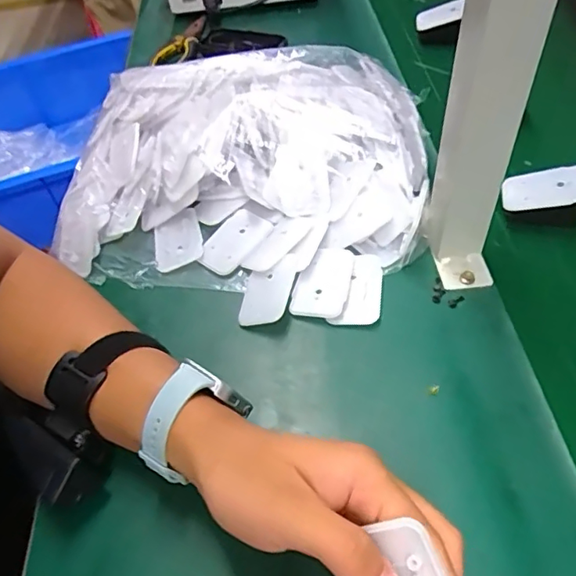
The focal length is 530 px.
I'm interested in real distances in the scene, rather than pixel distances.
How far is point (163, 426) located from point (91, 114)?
955 mm

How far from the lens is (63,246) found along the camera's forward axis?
0.48 m

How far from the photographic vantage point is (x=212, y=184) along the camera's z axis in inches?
20.17

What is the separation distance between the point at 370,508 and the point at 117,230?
35.6cm

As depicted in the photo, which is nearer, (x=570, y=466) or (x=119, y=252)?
(x=570, y=466)

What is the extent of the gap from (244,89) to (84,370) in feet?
1.05

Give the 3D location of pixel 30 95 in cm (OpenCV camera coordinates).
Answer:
(-50.3, -37.6, 103.3)

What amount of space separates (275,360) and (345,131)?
0.718 ft

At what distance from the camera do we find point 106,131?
55.7 centimetres

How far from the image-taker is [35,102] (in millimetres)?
1040

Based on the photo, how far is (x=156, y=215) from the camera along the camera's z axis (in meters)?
0.50

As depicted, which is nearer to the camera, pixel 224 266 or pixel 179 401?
pixel 179 401

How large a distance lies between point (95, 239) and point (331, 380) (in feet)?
0.83

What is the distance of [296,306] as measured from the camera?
421 mm

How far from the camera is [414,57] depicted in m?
0.70

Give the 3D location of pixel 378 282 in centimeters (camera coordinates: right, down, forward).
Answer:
(7.4, -0.4, 43.1)

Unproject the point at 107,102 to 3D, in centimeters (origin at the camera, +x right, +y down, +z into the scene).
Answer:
(-20.1, -20.7, 58.8)

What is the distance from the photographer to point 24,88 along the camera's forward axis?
102.7cm

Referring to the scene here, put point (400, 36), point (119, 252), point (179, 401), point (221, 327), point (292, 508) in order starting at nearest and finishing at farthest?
point (292, 508), point (179, 401), point (221, 327), point (119, 252), point (400, 36)

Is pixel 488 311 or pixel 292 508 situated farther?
pixel 488 311

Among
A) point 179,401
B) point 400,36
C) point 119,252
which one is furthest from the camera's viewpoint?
point 400,36

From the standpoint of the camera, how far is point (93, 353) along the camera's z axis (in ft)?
1.09

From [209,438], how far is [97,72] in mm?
971
